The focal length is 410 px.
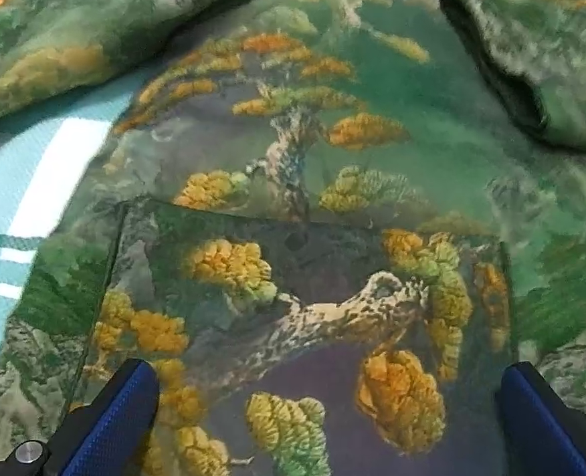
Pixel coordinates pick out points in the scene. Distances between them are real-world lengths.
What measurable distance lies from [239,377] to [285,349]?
0.050 ft

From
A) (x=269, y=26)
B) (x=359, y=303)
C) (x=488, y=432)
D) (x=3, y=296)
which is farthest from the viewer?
(x=269, y=26)

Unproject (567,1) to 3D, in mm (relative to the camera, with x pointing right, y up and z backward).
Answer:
(240, 217, -265)

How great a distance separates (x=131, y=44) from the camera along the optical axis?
0.662 ft

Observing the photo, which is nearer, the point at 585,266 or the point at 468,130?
the point at 585,266

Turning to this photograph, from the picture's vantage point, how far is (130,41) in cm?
20.0

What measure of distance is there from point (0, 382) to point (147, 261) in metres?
0.07

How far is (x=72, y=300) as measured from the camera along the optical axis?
0.12m

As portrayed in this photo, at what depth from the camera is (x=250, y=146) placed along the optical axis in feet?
0.53

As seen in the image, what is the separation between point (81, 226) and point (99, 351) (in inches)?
2.04

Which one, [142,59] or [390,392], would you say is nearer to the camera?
[390,392]

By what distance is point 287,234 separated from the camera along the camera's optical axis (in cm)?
13.6

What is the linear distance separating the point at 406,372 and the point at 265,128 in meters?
0.11

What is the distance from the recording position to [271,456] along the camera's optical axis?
97mm

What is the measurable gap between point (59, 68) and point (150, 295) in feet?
0.52

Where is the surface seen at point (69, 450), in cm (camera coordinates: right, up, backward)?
(-4.6, -4.2, -6.7)

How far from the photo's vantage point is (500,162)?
155 millimetres

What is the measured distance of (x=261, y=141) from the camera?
0.16 meters

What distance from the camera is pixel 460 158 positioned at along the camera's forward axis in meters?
0.16

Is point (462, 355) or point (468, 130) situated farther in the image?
point (468, 130)

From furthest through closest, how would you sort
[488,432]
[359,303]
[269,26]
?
[269,26], [359,303], [488,432]

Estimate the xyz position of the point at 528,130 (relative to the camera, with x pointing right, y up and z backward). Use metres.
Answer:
(0.108, 0.051, -0.164)

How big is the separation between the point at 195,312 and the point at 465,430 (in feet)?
0.28
